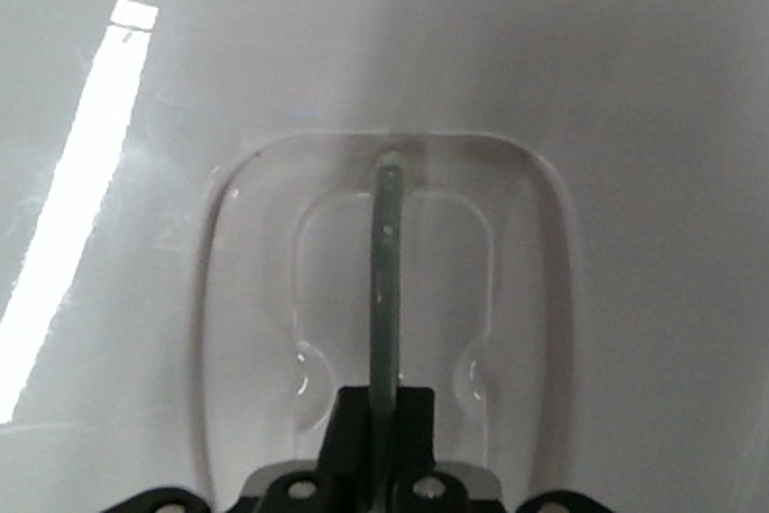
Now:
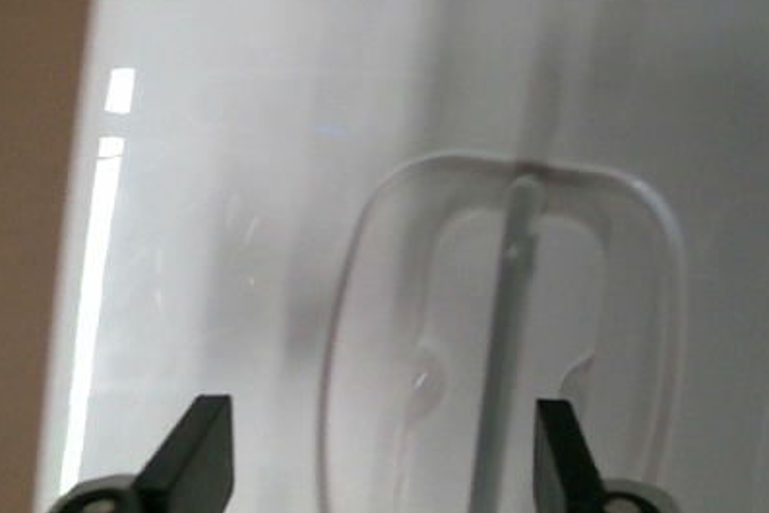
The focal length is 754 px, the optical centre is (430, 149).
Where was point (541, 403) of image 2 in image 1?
on the gripper
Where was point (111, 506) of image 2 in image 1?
on the gripper
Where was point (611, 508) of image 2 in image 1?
on the gripper
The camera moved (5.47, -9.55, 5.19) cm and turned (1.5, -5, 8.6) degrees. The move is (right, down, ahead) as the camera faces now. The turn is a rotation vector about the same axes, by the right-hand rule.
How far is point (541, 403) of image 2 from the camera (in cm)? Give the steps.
Same point in image 1: it moves with the camera, so can't triangulate
Depth ≈ 15.0 cm
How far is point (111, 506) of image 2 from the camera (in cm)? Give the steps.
Same point in image 1: it moves with the camera, so can't triangulate
Depth ≈ 11.2 cm
